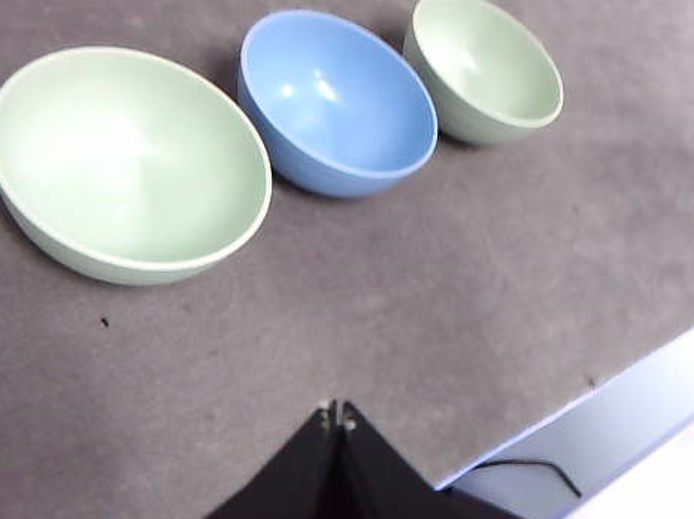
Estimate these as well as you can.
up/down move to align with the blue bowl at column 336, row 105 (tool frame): up: 2.4 cm
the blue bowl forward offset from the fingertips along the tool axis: 40.3 cm
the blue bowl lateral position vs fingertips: left: 0.1 cm
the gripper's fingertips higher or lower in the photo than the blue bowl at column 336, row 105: lower
